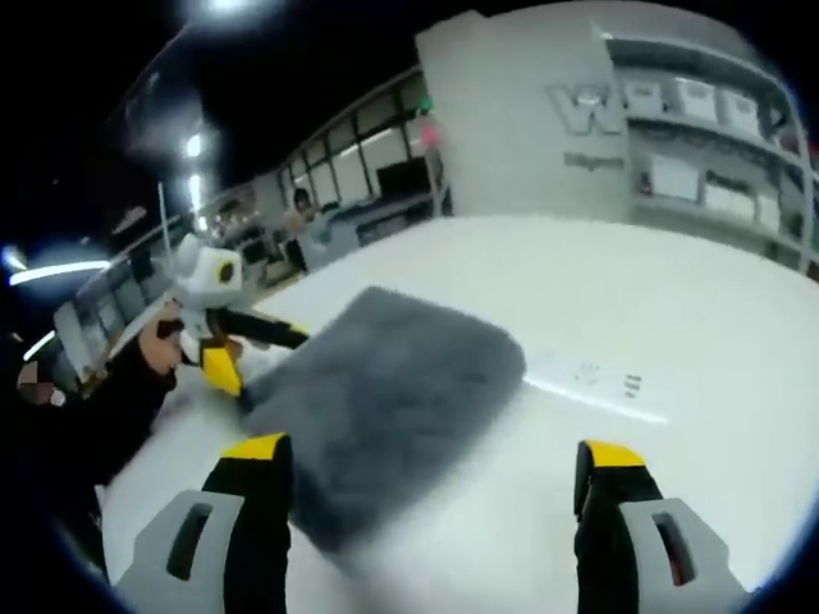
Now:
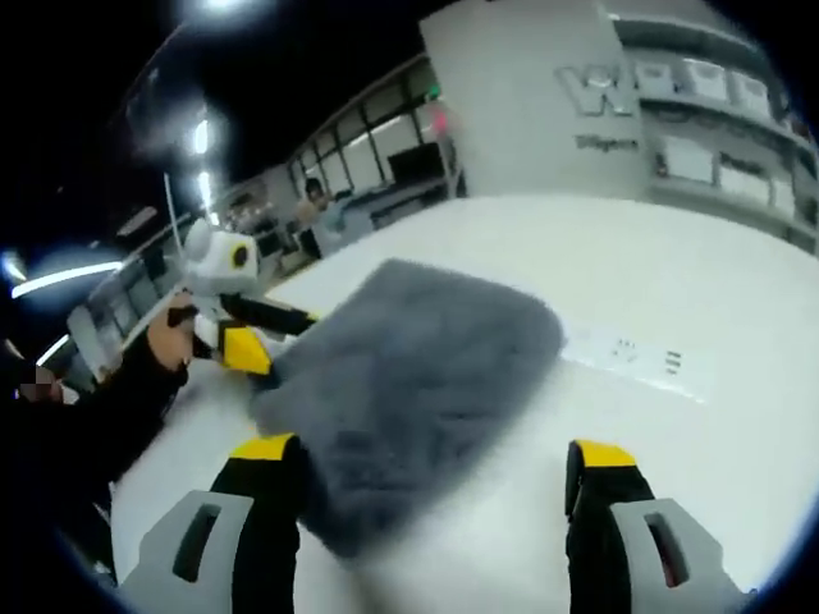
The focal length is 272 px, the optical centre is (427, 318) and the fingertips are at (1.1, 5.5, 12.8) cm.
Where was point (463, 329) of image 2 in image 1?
[436, 354]
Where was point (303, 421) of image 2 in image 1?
[291, 433]
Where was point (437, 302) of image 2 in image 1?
[413, 329]
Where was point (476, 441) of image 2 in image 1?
[437, 458]
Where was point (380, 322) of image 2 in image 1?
[362, 346]
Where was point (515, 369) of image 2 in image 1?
[476, 392]
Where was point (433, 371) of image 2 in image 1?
[408, 393]
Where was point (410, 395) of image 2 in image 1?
[387, 413]
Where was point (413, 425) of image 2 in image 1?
[387, 440]
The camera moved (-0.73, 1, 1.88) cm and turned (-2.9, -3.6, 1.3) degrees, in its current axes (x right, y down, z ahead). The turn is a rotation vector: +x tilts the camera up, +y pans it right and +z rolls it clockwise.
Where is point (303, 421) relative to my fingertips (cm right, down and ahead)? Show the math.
Same point in image 1: (291, 433)
Lens distortion: too large to triangulate
Depth ≈ 14.2 cm
Right of the camera ≈ -7.4 cm
Down from the camera ≈ 6.1 cm
Offset = (right, down, depth) - fingertips = (-7.4, 6.1, 14.2) - (1.1, 5.5, 12.8) = (-8.5, 0.6, 1.4) cm
Between the fingers? no
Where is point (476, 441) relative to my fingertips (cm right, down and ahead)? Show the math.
Same point in image 1: (437, 458)
Lens distortion: too large to triangulate
Depth ≈ 13.5 cm
Right of the camera ≈ 2.7 cm
Down from the camera ≈ 6.7 cm
Offset = (right, down, depth) - fingertips = (2.7, 6.7, 13.5) - (1.1, 5.5, 12.8) = (1.6, 1.2, 0.7) cm
Between the fingers? maybe
